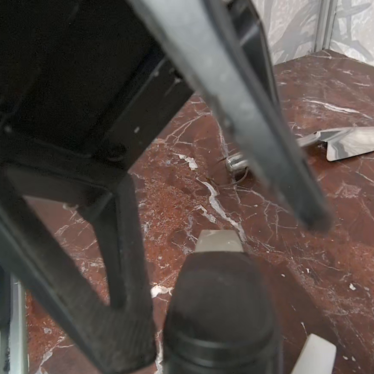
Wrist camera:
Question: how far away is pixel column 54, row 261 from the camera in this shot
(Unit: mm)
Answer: Pixel column 54, row 261 sits about 68 millimetres away.

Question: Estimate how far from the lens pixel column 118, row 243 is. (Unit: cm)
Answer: Its depth is about 9.1 centimetres.

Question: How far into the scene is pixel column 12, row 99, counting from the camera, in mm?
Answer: Estimated at 87 millimetres.

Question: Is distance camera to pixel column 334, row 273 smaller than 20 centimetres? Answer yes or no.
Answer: No

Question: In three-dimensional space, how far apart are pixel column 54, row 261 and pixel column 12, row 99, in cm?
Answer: Straight line: 4.6 centimetres.

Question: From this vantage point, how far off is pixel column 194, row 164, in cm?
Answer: It's 43.4 centimetres away.

